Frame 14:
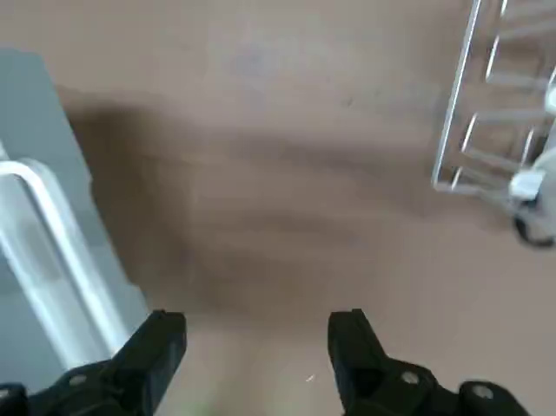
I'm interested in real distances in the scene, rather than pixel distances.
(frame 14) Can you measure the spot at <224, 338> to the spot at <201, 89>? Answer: About 38.0 centimetres apart.
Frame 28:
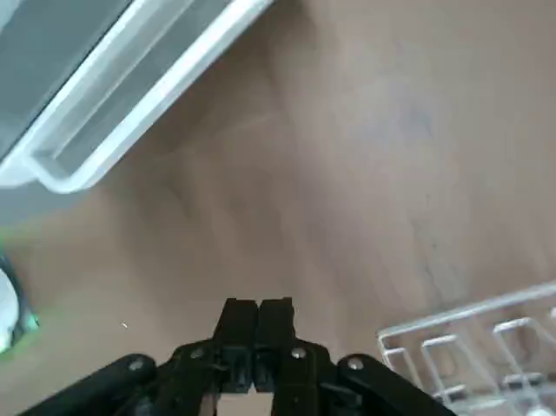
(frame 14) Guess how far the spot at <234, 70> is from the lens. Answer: 40.4 centimetres or so.
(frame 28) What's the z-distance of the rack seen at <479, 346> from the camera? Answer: About 42.0 centimetres from the camera.
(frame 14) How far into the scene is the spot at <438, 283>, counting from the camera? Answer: I'd say 48.6 centimetres.
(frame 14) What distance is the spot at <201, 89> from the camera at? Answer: The spot at <201, 89> sits about 41.3 centimetres away.
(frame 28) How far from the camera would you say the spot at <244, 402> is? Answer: Depth: 49.9 centimetres.
